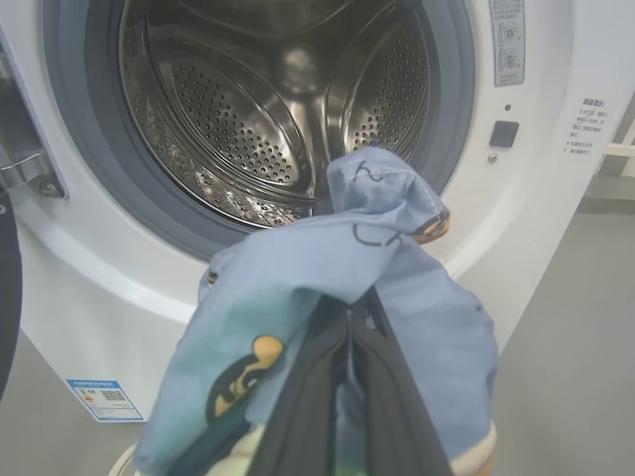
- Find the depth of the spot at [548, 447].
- about 460 mm
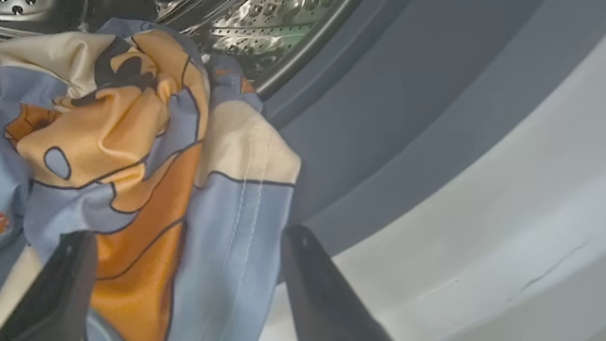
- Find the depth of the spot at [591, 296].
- about 200 mm
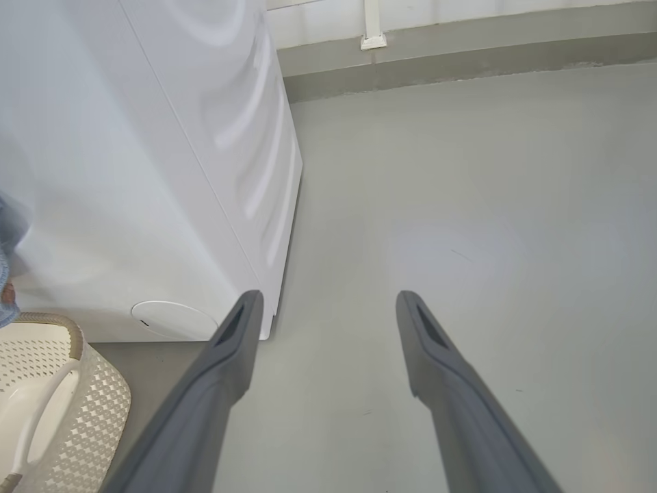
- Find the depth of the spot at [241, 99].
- about 388 mm
